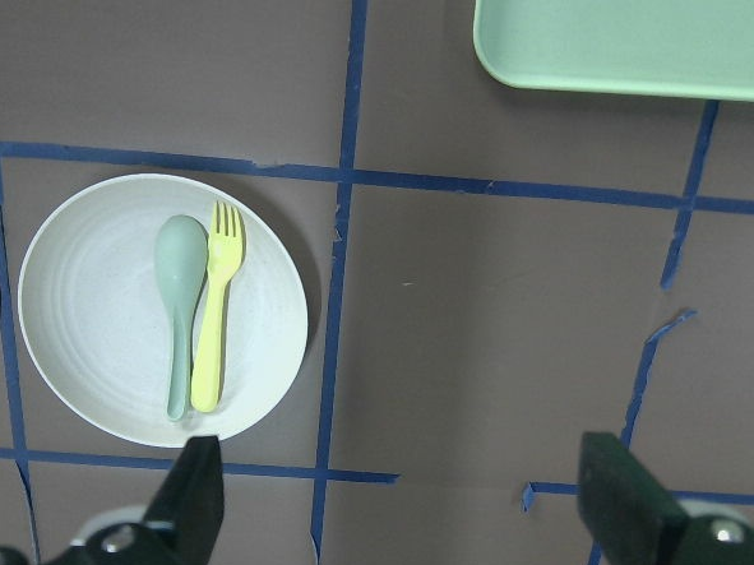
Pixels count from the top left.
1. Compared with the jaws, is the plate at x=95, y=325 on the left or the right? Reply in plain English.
The plate at x=95, y=325? left.
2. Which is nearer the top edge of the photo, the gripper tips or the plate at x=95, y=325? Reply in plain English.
The plate at x=95, y=325 is closer to the top edge than the gripper tips.
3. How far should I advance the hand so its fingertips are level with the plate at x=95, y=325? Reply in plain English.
Estimated 27.1 centimeters.
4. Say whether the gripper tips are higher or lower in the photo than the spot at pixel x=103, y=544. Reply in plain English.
The gripper tips are higher in the photo.
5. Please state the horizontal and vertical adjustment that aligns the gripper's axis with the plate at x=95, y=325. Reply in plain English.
Shift 20.8 centimeters to the left and 3.4 centimeters down.
